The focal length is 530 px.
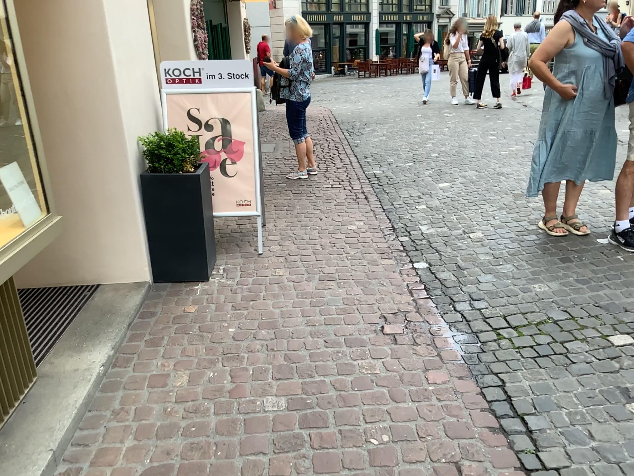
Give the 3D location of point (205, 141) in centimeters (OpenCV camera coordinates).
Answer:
(-75, -69, 375)

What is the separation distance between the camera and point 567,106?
345cm

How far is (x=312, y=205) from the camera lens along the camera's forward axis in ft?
16.1

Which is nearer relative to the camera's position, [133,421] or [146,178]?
[133,421]

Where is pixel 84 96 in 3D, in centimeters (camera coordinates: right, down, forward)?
(-125, -78, 291)

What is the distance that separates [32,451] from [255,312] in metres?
1.33

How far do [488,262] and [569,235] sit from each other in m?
0.73

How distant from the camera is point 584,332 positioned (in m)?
2.62

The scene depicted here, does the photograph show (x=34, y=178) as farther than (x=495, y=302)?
No

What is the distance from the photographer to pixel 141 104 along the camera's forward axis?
130 inches

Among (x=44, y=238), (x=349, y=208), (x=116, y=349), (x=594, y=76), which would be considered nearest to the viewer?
(x=44, y=238)

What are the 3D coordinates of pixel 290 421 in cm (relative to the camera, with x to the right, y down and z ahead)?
(-9, 73, 211)

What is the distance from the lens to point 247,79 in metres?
3.74

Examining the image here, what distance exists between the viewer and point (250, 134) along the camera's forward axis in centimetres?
372

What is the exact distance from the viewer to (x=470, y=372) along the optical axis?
240cm

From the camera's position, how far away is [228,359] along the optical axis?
254 centimetres

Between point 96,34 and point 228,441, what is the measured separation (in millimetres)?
2173

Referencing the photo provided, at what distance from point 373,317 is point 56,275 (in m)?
1.94

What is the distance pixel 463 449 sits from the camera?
1.95 m

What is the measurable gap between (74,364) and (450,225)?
291cm

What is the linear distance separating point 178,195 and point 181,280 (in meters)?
0.55

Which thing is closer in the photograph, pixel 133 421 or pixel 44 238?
pixel 44 238

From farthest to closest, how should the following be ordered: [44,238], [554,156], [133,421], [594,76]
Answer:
[554,156] > [594,76] > [133,421] > [44,238]
